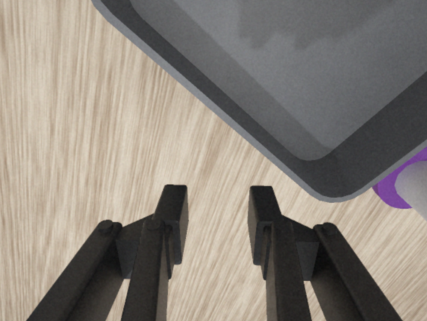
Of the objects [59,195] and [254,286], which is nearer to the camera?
[59,195]

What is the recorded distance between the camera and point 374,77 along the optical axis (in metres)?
0.26

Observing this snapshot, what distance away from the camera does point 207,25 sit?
0.24 meters

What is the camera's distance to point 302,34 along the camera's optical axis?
246mm

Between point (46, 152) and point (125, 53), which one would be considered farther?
point (46, 152)

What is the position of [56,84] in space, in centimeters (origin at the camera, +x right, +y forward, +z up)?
(-16.5, 27.6, 8.0)

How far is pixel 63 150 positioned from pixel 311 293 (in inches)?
16.73

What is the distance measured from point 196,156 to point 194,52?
0.12 m

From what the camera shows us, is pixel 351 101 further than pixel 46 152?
No

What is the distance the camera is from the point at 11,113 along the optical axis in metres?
0.29

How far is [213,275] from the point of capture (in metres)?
0.41

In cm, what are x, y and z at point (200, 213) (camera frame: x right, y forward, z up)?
(-1.7, 35.3, -7.2)

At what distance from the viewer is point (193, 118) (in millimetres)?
291

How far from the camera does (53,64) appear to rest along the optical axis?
0.873 ft

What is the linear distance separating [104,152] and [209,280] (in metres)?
0.26

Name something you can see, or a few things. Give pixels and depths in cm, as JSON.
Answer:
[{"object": "bin", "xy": [305, 61], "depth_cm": 25.8}]

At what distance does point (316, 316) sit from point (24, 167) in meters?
0.51

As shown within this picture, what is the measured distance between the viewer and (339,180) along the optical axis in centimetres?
26.3
